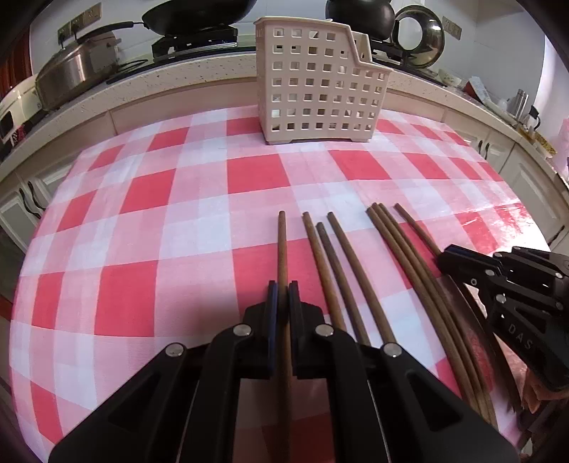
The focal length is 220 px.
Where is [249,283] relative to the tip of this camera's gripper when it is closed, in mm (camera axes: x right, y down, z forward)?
(-21, -4, 5)

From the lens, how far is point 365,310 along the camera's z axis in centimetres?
12.5

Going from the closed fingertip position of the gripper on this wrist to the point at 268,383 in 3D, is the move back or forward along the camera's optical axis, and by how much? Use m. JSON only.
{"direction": "back", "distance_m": 0.032}

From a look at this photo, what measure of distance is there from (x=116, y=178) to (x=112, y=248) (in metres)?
0.11

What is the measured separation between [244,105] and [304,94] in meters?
0.17

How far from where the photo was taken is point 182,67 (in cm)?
22.8

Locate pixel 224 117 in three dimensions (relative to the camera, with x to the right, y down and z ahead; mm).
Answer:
(-90, -177, 291)

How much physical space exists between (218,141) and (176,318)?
20.8 cm

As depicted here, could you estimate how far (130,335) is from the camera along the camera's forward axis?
10.5 cm

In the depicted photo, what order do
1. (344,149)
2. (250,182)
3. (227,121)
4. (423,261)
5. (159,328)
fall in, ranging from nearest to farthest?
(159,328) → (423,261) → (250,182) → (344,149) → (227,121)

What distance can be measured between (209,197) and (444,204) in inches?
9.50

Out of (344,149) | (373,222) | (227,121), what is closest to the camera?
(373,222)

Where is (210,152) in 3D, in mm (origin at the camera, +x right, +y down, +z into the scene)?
(-83, -93, 227)

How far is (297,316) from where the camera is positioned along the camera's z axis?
8.5 cm

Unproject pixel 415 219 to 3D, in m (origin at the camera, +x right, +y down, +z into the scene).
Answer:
(0.120, -0.013, 0.176)

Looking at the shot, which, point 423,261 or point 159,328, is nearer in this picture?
point 159,328

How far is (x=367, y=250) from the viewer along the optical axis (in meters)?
0.15

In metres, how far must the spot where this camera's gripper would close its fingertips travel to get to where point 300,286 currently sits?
0.01

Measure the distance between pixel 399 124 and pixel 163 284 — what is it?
422mm

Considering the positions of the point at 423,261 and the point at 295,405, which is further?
the point at 423,261

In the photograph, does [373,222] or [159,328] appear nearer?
[159,328]

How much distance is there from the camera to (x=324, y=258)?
0.15m

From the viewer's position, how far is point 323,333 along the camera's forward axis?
0.07 m

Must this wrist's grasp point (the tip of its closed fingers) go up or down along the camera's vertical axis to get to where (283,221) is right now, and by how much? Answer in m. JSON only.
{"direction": "up", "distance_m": 0.045}

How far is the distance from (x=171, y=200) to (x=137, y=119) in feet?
0.82

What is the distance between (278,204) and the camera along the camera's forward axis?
0.18 m

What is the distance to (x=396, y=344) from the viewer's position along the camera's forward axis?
63 mm
